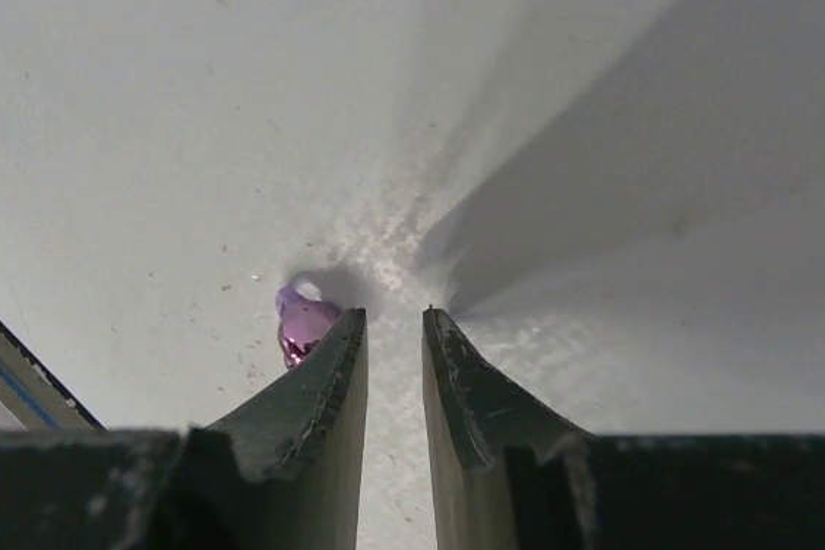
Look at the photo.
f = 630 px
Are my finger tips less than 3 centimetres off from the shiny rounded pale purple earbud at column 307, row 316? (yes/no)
no
